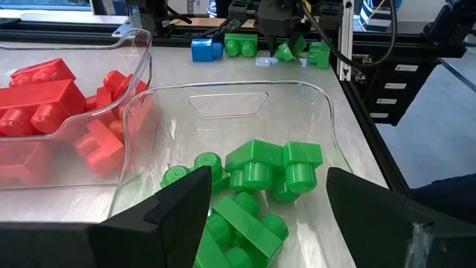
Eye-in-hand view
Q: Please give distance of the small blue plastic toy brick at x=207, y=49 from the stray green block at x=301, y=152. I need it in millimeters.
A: 311 mm or so.
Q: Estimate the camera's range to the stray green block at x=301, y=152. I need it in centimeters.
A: The camera is 22.1 cm from the stray green block at x=301, y=152.
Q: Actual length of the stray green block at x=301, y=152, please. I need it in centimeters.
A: It's about 4.6 cm long.
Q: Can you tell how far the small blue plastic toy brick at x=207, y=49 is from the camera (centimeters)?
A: Approximately 44.8 cm.
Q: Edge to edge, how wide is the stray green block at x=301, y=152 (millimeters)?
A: Somewhere near 31 mm.
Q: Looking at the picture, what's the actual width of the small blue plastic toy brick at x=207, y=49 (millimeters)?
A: It's about 40 mm across.
